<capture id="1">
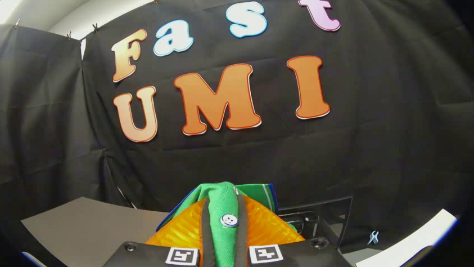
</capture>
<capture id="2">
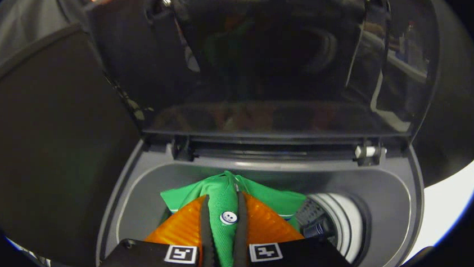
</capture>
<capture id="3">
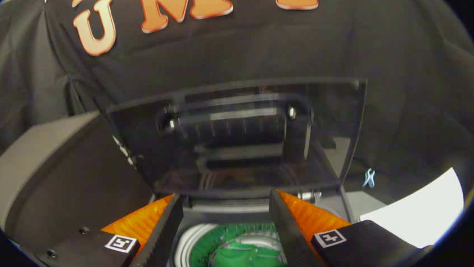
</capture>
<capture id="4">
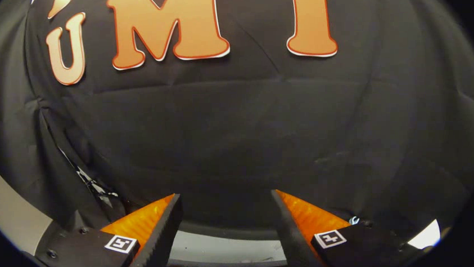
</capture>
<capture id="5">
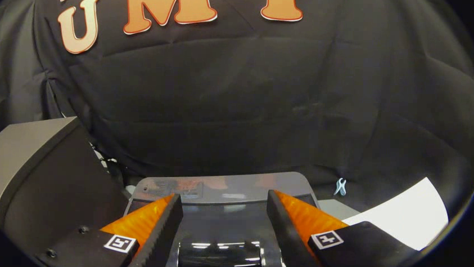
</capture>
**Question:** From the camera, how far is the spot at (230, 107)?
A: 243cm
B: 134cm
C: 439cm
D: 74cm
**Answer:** D: 74cm

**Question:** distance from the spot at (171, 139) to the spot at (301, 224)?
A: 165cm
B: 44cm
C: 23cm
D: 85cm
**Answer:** D: 85cm

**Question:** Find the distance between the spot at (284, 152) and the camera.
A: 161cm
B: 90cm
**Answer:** B: 90cm

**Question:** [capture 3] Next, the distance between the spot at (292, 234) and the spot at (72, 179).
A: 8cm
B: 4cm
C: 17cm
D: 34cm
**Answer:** D: 34cm

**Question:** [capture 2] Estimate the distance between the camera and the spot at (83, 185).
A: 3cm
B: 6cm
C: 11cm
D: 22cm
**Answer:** D: 22cm

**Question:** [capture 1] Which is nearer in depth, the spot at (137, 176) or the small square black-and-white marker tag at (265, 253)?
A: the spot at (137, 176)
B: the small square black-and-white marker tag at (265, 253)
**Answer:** B: the small square black-and-white marker tag at (265, 253)

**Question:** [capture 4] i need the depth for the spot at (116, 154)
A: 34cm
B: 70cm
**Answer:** B: 70cm

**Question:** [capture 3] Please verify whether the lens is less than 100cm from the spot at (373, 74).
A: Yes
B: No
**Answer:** A: Yes

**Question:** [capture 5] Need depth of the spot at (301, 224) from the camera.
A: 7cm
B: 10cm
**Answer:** B: 10cm

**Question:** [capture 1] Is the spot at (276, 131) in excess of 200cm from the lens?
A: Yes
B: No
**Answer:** B: No

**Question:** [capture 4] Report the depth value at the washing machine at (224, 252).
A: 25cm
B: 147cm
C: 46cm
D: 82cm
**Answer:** D: 82cm

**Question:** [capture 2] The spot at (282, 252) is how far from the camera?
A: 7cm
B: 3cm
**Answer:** A: 7cm

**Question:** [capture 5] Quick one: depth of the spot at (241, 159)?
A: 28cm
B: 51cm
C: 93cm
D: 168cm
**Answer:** C: 93cm

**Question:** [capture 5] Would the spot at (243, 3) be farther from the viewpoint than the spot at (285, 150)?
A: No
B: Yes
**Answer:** A: No

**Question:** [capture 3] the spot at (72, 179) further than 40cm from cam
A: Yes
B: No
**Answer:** B: No

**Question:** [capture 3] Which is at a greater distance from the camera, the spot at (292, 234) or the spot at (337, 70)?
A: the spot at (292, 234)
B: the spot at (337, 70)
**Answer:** B: the spot at (337, 70)

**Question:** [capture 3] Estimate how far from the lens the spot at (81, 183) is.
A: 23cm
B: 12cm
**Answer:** A: 23cm

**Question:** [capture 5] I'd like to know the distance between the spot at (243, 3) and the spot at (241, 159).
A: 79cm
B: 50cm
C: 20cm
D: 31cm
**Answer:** A: 79cm

